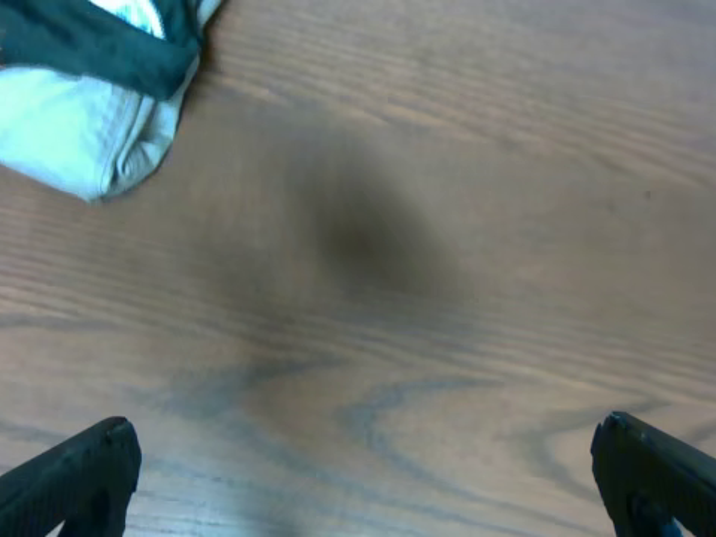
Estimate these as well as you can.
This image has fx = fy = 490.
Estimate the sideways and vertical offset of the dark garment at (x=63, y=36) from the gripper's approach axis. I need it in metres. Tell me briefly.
Shift 0.17 m to the left and 0.07 m up.
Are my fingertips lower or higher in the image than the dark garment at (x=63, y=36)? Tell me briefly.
The fingertips are lower in the image.
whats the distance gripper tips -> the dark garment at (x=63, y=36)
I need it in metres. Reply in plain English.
Distance from the fingertips to the dark garment at (x=63, y=36): 0.29 m.
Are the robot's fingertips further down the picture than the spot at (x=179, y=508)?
No.
